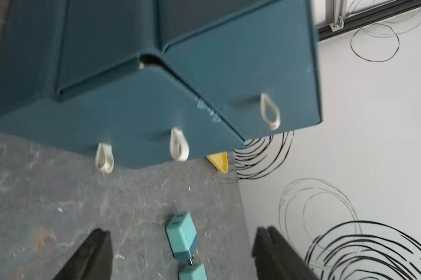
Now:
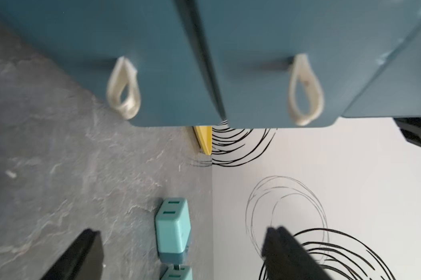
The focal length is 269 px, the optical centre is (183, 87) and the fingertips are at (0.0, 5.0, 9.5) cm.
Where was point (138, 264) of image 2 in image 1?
[153, 259]
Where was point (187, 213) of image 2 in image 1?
[190, 222]
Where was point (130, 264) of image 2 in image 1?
[145, 259]
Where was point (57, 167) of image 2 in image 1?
[83, 203]
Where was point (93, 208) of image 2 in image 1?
[110, 223]
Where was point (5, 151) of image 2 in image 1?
[55, 199]
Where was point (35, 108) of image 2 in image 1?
[66, 175]
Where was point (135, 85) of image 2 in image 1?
[110, 155]
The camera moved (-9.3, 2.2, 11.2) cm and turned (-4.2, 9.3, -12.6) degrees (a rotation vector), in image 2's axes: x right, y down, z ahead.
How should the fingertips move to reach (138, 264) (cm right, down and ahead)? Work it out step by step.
Same point in image 1: (153, 259)
Lens distortion: small
Without the rotation = (153, 259) rotated by (4.2, -9.3, 12.6) degrees = (75, 224)
Disparity in x = 75 - 138 = -63 px
Pixels from centre = 75 - 183 = -108 px
Depth = (focal length * move right - pixels from centre * move ahead) / disparity = (269 * (-9.3) - (-108) * 11.2) / (-63) = (-2501.7 - (-1209.6)) / (-63) = -1292.1 / (-63) = 20.5 cm
Right of the camera ~ -3.4 cm
Down from the camera ~ 12.7 cm
From the fingertips = (right, down, depth) - fingertips = (-3.4, 12.7, 20.5) - (0.0, 5.0, 9.5) = (-3.4, 7.7, 11.0) cm
Would closing now pinch that exact spot? no
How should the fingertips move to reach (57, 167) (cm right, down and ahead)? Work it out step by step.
Same point in image 1: (83, 203)
Lens distortion: small, but non-square pixels can throw off triangulation
Depth by eye ~ 13.0 cm
Right of the camera ~ -6.1 cm
Down from the camera ~ 3.6 cm
From the fingertips = (right, down, depth) - fingertips = (-6.1, 3.6, 13.0) - (0.0, 5.0, 9.5) = (-6.1, -1.4, 3.5) cm
Would closing now pinch that exact spot? no
